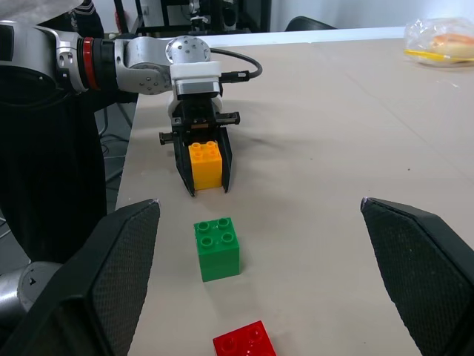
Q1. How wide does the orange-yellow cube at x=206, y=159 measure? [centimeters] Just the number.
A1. 2.9

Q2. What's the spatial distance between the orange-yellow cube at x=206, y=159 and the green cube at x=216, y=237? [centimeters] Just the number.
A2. 9.7

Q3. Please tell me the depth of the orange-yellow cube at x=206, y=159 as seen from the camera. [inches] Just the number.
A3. 11.4

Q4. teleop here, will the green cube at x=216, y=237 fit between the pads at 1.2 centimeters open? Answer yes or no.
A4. no

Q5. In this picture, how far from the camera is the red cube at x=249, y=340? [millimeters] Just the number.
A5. 161

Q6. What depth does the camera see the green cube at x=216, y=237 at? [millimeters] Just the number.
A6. 216

